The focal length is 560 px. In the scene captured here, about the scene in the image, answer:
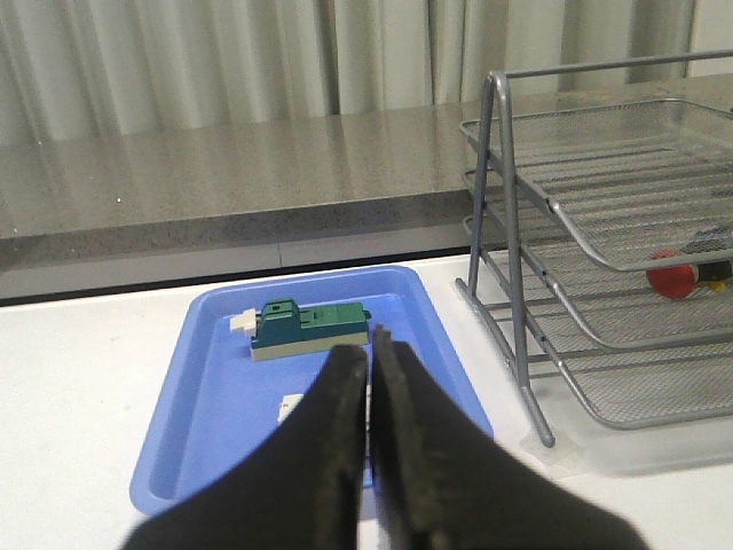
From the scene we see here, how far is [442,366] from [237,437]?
0.616ft

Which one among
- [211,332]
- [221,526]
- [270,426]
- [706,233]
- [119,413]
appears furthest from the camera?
[211,332]

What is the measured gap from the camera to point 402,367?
0.344ft

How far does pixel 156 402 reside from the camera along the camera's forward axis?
21.04 inches

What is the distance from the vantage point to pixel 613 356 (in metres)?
0.52

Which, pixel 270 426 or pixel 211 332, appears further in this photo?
pixel 211 332

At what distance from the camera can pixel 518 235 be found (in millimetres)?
457

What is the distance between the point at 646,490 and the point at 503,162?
263 mm

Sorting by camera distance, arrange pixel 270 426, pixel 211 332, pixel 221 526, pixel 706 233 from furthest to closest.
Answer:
pixel 211 332 > pixel 270 426 > pixel 706 233 > pixel 221 526

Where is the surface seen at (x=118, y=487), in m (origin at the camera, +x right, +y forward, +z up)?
(-0.195, 0.444, -0.186)

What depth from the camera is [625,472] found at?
1.358 ft

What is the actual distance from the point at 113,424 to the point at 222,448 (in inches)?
4.73

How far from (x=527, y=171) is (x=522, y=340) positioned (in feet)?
0.64

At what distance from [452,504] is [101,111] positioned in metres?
1.41

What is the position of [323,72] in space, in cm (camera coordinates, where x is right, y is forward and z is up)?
(-9.7, 124.7, 39.1)

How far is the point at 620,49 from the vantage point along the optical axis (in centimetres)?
126.6

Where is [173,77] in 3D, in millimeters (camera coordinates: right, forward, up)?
(-425, 1239, 377)

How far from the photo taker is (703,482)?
0.40 m

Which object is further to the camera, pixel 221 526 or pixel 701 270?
pixel 701 270

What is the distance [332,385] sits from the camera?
99 millimetres

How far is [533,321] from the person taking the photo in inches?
18.19

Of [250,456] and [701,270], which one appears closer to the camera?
[250,456]

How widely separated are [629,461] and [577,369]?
0.324 feet
